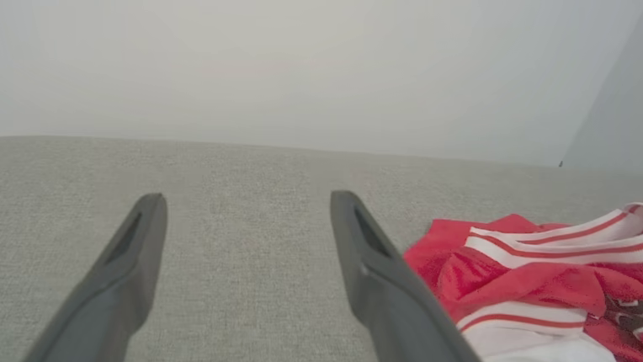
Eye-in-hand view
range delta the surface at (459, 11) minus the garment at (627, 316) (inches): 13.4
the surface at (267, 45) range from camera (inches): 22.6
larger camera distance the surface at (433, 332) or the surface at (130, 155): surface at (130, 155)
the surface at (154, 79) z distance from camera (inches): 21.9
